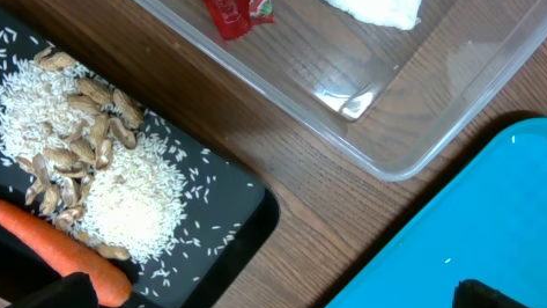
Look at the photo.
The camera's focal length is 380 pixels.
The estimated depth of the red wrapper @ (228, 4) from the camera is 9.3 inches.
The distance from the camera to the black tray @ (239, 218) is 12.2 inches.
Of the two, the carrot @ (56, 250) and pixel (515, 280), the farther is pixel (515, 280).
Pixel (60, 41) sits 10.7 inches from the camera.
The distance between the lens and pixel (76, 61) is 10.6 inches.
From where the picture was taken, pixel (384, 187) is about 12.2 inches away.
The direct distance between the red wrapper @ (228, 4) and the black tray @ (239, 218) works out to 6.4 inches.
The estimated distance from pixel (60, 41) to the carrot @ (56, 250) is 6.2 inches.
